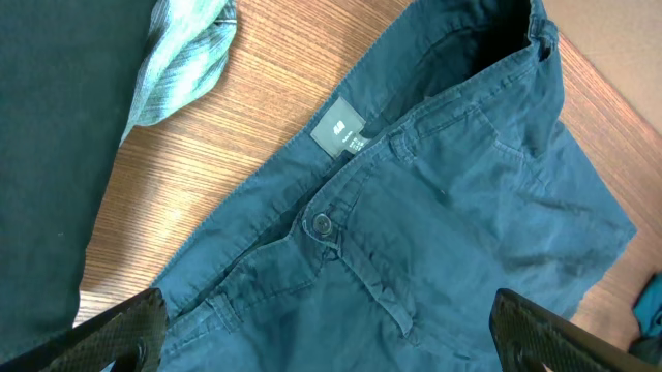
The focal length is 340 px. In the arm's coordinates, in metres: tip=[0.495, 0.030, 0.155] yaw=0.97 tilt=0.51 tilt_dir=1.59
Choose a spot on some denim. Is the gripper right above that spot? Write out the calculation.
Denim: pixel (338, 273)
Where the gripper would land: (237, 198)
Offset right in the image ≈ 0.068 m
Offset up in the image ≈ -0.058 m
Image right, in the arm's axes = (cos(yaw), sin(yaw)) = (cos(0.97), sin(0.97)) = (0.565, 0.825)
Image up, in the arm's axes = (-sin(yaw), cos(yaw)) = (-0.825, 0.565)
Move = offset right * image right + offset up * image up = 0.068 * (0.565, 0.825) + (-0.058) * (-0.825, 0.565) = (0.086, 0.023) m
Goal = tip + move = (0.495, 0.030) + (0.086, 0.023) = (0.581, 0.053) m
Length of the move = sqrt(0.086^2 + 0.023^2) = 0.089 m
Lined up (within 0.02 m)? 0.089 >= 0.02, so no
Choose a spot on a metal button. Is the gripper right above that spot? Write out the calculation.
Metal button: pixel (323, 225)
Where the gripper would land: (237, 198)
Offset right in the image ≈ 0.055 m
Offset up in the image ≈ -0.019 m
Image right, in the arm's axes = (cos(yaw), sin(yaw)) = (cos(0.97), sin(0.97)) = (0.565, 0.825)
Image up, in the arm's axes = (-sin(yaw), cos(yaw)) = (-0.825, 0.565)
Move = offset right * image right + offset up * image up = 0.055 * (0.565, 0.825) + (-0.019) * (-0.825, 0.565) = (0.047, 0.035) m
Goal = tip + move = (0.495, 0.030) + (0.047, 0.035) = (0.542, 0.065) m
Length of the move = sqrt(0.047^2 + 0.035^2) = 0.059 m
Lined up (within 0.02 m)? 0.059 >= 0.02, so no
